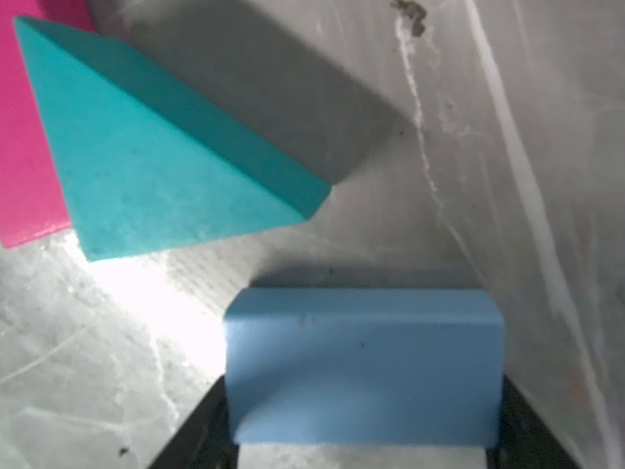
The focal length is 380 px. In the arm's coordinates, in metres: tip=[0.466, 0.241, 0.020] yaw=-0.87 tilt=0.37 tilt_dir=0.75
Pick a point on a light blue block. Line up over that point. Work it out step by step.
Light blue block: pixel (350, 365)
Going straight down, the gripper lands at: (360, 403)
Offset right in the picture: about -0.002 m
Offset up in the picture: about 0.018 m
Picture right, in the arm's axes = (cos(yaw), sin(yaw)) = (cos(-0.87), sin(-0.87)) = (0.645, -0.764)
Picture up, in the arm's axes = (-sin(yaw), cos(yaw)) = (0.764, 0.645)
Move = offset right * picture right + offset up * picture up = -0.002 * (0.645, -0.764) + 0.018 * (0.764, 0.645) = (0.012, 0.013) m
Target = tip + move = (0.466, 0.241) + (0.012, 0.013) = (0.478, 0.254) m
Length of the move = sqrt(0.012^2 + 0.013^2) = 0.018 m
Lined up to begin with (within 0.02 m)? 0.018 < 0.02, so yes
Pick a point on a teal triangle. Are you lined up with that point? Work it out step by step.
Teal triangle: pixel (169, 177)
Going straight down, the gripper lands at: (360, 403)
Offset right in the picture: about -0.034 m
Offset up in the picture: about 0.055 m
Picture right, in the arm's axes = (cos(yaw), sin(yaw)) = (cos(-0.87), sin(-0.87)) = (0.645, -0.764)
Picture up, in the arm's axes = (-sin(yaw), cos(yaw)) = (0.764, 0.645)
Move = offset right * picture right + offset up * picture up = -0.034 * (0.645, -0.764) + 0.055 * (0.764, 0.645) = (0.020, 0.061) m
Target = tip + move = (0.466, 0.241) + (0.020, 0.061) = (0.486, 0.302) m
Length of the move = sqrt(0.020^2 + 0.061^2) = 0.064 m
Lined up (within 0.02 m)? 0.064 >= 0.02, so no
